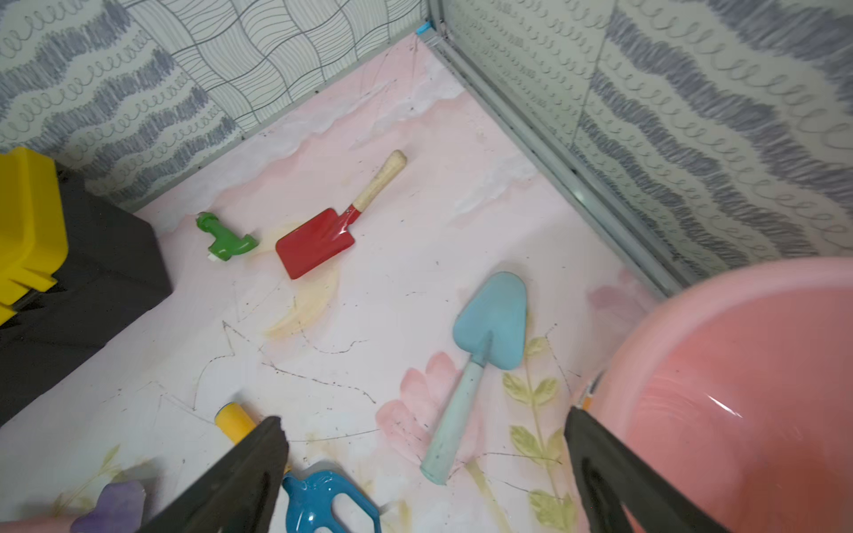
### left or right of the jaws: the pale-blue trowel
right

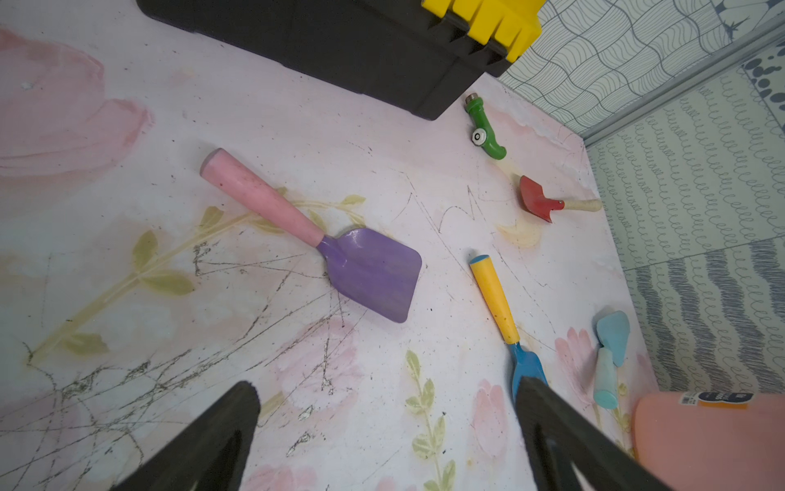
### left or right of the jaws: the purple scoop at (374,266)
left

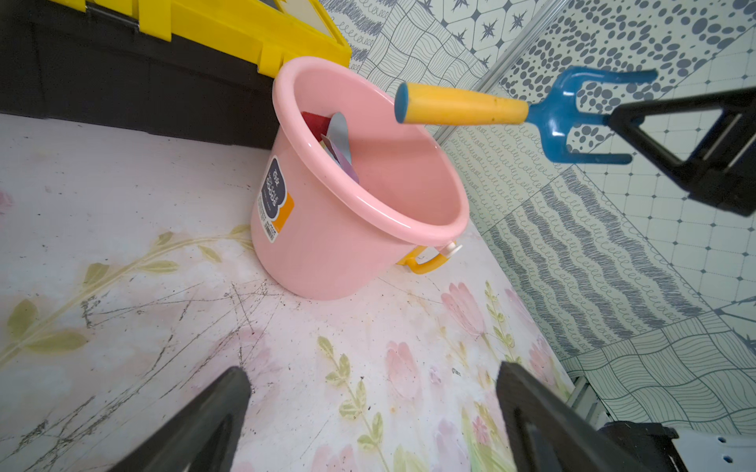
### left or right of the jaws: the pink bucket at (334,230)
left

